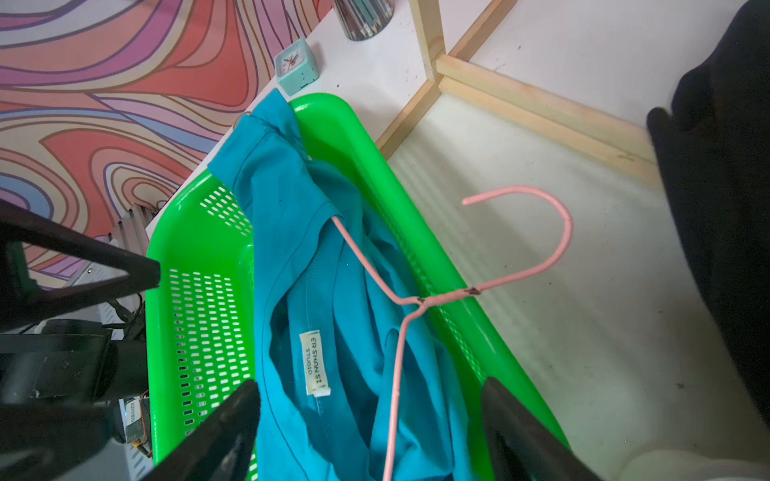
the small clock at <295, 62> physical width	7 cm
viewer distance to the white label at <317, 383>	19 cm
